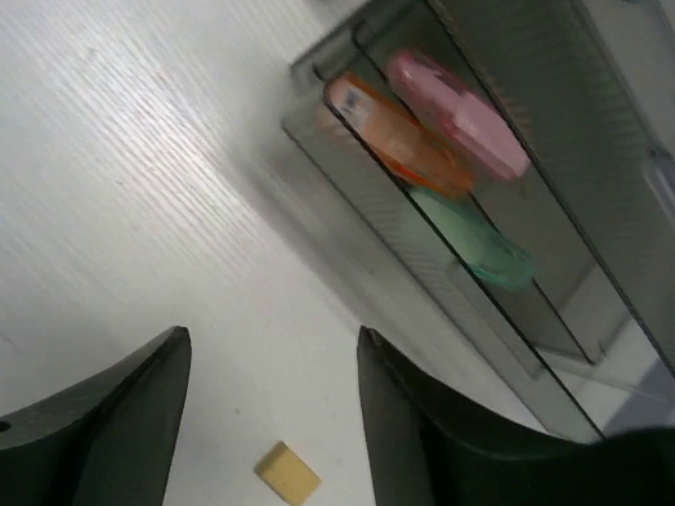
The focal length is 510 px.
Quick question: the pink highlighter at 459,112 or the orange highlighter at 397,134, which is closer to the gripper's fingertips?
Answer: orange highlighter
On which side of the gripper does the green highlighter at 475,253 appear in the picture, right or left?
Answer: right
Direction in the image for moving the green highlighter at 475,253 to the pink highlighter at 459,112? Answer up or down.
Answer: up
